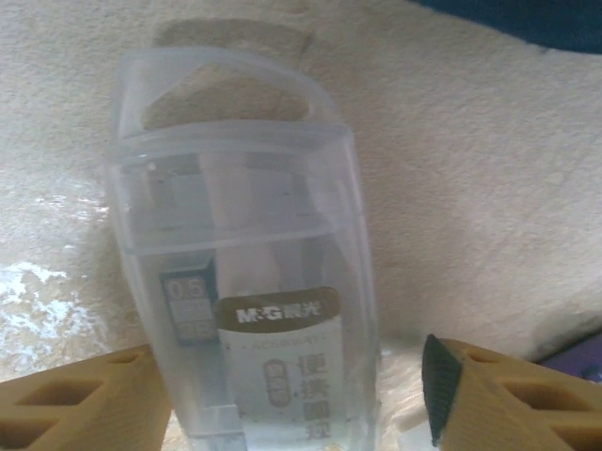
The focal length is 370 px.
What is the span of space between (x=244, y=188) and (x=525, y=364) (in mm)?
68

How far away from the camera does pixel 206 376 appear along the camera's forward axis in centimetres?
7.7

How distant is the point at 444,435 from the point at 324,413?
3.0 cm

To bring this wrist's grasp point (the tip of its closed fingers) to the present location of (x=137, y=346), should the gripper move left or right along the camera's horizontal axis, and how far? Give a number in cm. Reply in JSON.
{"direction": "left", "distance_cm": 4.0}

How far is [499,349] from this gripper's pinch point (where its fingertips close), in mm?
51

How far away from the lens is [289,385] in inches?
2.85

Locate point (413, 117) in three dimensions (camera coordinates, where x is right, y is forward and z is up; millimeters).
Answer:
(21, 68, 20)

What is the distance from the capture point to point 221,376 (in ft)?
0.251

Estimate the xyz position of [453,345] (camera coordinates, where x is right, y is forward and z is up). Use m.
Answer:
(0.036, 0.086, -0.028)

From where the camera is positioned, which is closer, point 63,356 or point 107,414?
point 107,414

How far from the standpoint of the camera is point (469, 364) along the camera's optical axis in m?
0.076

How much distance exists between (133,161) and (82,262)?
0.088 feet

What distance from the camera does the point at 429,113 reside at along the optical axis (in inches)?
2.68

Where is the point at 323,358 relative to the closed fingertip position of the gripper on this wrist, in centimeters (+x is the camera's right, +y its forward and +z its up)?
(0.4, -2.3, 0.8)

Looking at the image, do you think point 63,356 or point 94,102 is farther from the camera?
point 63,356

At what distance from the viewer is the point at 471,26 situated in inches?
2.45

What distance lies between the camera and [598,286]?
0.286 ft

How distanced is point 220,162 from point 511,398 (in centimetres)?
6.7

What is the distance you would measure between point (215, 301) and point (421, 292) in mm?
47

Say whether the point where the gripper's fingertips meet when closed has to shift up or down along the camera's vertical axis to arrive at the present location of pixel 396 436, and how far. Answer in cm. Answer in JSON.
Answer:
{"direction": "down", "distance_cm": 2.8}

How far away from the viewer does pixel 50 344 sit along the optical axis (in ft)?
0.287

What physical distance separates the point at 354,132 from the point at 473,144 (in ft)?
0.077

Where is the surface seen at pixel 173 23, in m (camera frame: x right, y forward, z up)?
(-0.020, 0.060, 0.033)

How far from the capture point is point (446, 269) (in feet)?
0.273
